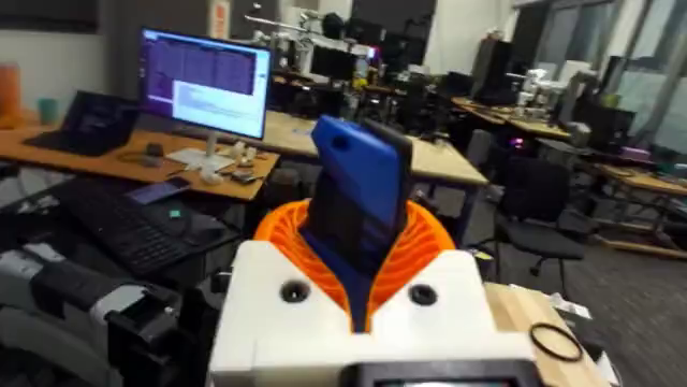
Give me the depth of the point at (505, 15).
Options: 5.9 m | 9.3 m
5.9 m
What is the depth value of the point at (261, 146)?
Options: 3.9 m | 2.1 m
2.1 m
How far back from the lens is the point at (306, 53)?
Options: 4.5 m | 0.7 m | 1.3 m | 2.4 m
4.5 m
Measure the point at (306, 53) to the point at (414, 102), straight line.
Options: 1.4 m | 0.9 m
1.4 m
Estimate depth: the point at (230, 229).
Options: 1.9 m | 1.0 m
1.0 m
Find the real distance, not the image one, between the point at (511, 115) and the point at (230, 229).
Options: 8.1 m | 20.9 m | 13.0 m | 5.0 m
5.0 m
